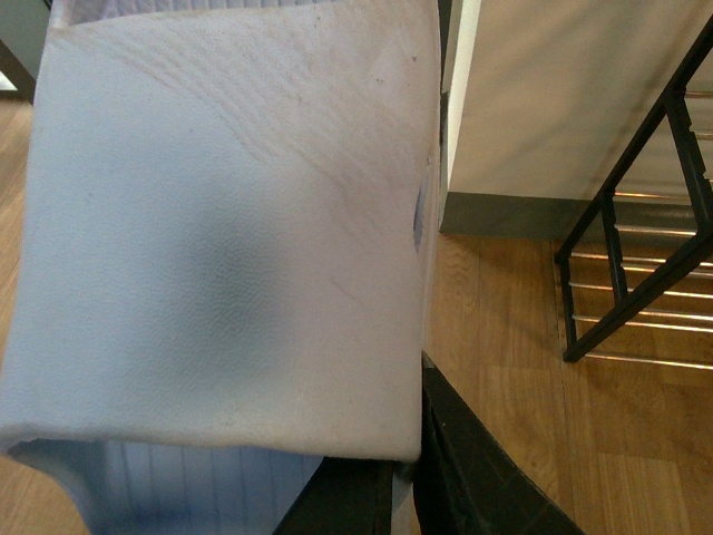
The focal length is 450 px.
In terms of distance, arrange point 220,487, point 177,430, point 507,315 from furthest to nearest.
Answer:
point 507,315 → point 220,487 → point 177,430

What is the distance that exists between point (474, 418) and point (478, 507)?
0.64 inches

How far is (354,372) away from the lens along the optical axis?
0.07 meters

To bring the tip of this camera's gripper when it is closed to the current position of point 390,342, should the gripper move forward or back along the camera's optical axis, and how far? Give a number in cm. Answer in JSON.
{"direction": "back", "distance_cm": 3.2}

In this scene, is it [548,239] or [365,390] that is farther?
[548,239]

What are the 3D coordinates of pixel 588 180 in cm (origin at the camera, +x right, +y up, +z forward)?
(32.7, 13.2, 62.1)

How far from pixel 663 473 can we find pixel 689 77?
1.527ft

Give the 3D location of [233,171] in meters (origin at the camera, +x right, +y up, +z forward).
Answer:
(-0.018, 0.015, 0.067)

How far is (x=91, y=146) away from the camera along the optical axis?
0.07 metres

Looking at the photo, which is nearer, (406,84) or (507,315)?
(406,84)

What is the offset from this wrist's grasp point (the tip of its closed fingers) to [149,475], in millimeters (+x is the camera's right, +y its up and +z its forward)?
(-59, -28, 6)

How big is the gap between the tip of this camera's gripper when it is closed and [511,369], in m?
0.58

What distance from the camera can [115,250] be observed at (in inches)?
2.59

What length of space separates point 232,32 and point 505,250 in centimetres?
70.9

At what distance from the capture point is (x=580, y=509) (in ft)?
1.78

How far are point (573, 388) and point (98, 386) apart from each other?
0.66 m

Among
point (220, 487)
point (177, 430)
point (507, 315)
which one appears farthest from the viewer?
point (507, 315)

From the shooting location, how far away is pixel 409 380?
0.07 metres

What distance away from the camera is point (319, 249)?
0.219 feet

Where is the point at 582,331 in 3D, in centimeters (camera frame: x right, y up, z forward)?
(32.2, -8.2, 63.0)

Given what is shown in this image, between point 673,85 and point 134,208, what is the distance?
1.711 ft

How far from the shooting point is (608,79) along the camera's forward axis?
47.8 cm

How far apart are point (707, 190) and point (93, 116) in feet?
1.44

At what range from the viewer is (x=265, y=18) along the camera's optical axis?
69 millimetres

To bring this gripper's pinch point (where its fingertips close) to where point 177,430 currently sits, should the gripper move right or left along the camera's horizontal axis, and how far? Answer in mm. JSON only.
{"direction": "left", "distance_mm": 33}

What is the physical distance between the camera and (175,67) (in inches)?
2.69

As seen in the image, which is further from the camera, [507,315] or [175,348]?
[507,315]
